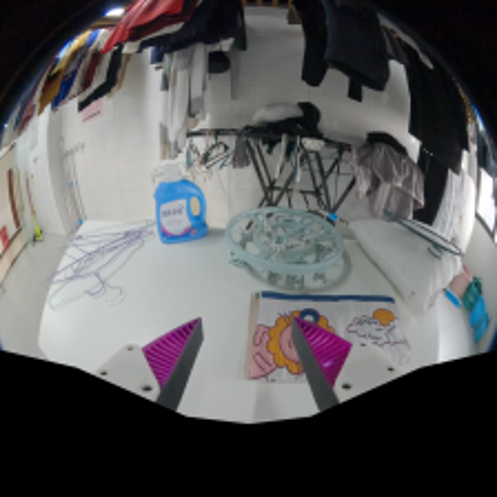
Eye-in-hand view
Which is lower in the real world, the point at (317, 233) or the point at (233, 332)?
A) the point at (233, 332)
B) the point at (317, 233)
A) the point at (233, 332)

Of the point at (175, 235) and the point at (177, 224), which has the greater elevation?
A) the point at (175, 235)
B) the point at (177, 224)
B) the point at (177, 224)

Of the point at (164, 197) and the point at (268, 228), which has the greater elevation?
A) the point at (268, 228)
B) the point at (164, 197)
B) the point at (164, 197)

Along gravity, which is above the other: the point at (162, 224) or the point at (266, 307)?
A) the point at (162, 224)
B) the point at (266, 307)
A) the point at (162, 224)

